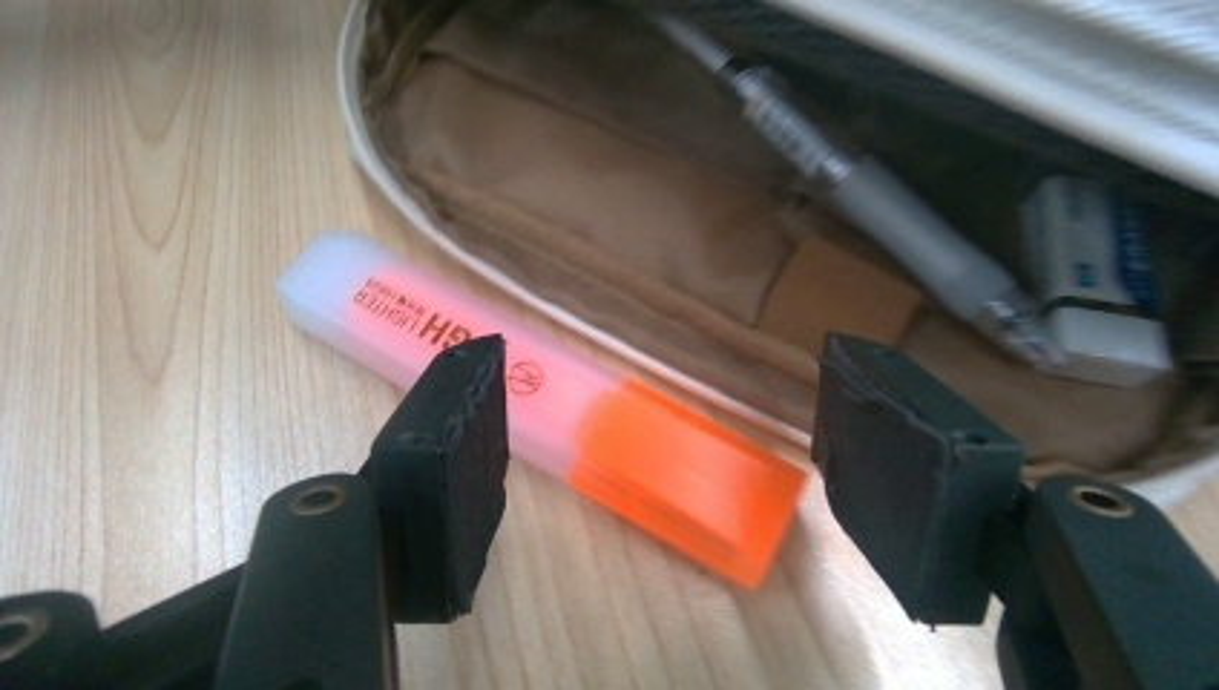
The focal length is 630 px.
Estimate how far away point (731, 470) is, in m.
0.116
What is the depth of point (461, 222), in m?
0.147
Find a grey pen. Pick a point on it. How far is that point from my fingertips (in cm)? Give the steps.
Where the fingertips would meet: at (657, 380), depth ≈ 11.2 cm
Grey pen: at (976, 288), depth ≈ 11.8 cm
Ahead = object depth − fingertip depth = 11.8 − 11.2 = 0.6 cm
Right of the fingertips ≈ 6.1 cm
Down from the fingertips ≈ -1.7 cm
Distance = √(ahead² + right² + down²) = √(0.6² + 6.1² + (-1.7)²) = 6.4 cm
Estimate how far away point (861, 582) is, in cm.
11.8
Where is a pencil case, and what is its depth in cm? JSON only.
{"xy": [556, 150], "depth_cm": 15.3}
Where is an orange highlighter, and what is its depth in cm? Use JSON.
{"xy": [642, 452], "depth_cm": 11.8}
